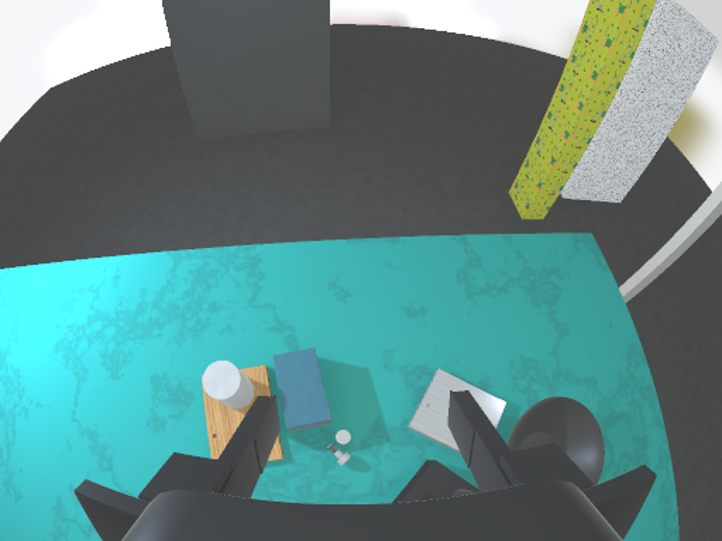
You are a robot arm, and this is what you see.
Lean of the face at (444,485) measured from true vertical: 90 degrees
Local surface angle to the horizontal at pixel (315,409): 0 degrees
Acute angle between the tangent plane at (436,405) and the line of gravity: 89 degrees
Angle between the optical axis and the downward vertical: 33 degrees
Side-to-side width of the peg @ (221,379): 5.1 cm
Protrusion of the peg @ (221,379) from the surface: 6.9 cm
